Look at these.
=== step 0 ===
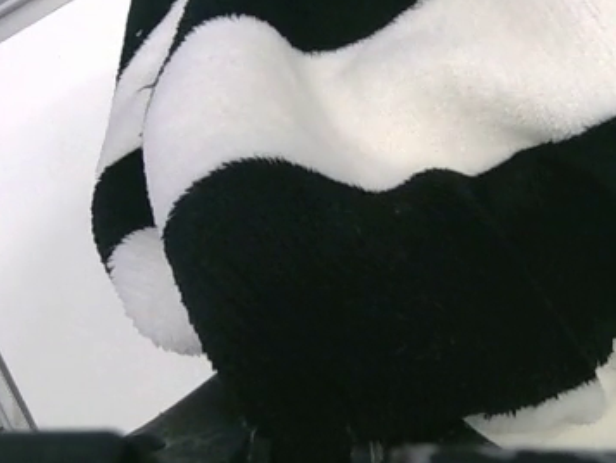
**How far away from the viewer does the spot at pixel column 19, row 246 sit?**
Approximately 17.8 inches.

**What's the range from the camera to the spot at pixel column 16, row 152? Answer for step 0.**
Approximately 18.3 inches.

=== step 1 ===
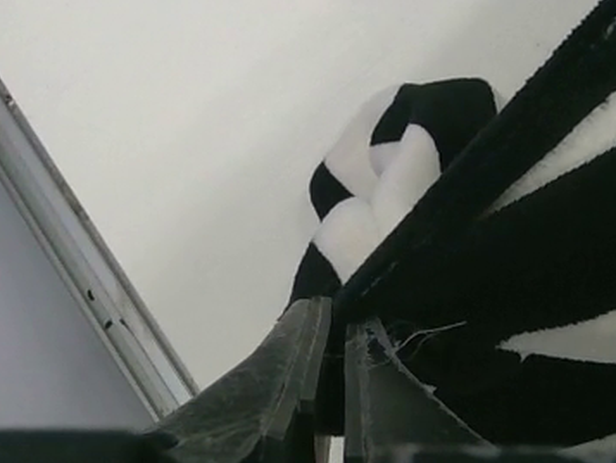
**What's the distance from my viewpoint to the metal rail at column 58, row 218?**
Approximately 17.5 inches.

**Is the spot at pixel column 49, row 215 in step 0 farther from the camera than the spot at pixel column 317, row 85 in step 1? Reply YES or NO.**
YES.

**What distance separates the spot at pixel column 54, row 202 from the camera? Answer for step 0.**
Approximately 17.9 inches.

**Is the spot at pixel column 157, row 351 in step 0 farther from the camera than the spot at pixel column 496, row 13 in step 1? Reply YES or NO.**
YES.

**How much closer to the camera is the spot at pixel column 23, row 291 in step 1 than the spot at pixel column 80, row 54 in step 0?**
2.7 inches.

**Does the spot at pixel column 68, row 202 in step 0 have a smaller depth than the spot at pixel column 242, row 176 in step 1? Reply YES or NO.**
NO.

